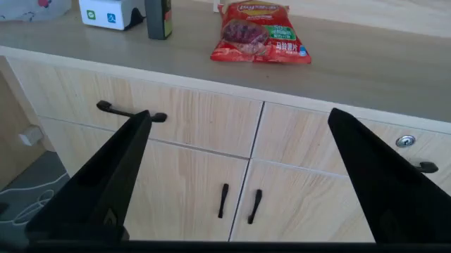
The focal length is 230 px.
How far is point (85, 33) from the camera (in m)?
0.440
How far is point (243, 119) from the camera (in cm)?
38.5
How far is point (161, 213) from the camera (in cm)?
67.6
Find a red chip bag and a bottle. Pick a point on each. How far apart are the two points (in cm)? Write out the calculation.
Red chip bag: pixel (261, 39), depth: about 37.8 cm
Bottle: pixel (158, 13), depth: about 41.7 cm
Gap across the image: about 19.1 cm
Depth gap = 41.7 - 37.8 = 3.9 cm
Distance = sqrt(gap across the image^2 + depth gap^2) = sqrt(19.1^2 + 3.9^2) = 19.5 cm
